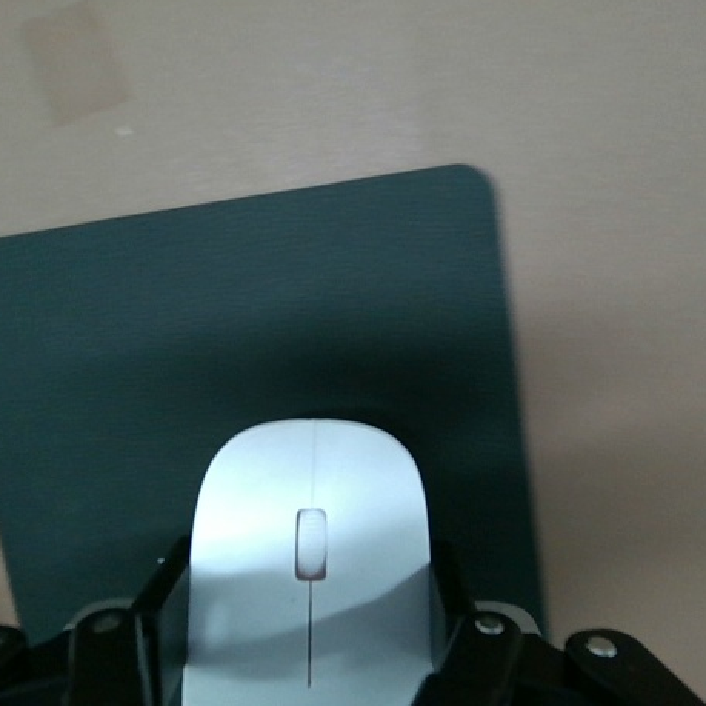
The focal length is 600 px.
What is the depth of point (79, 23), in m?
0.164
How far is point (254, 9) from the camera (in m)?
0.163
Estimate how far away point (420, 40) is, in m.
0.163
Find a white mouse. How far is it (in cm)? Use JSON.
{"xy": [309, 559], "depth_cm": 14.6}
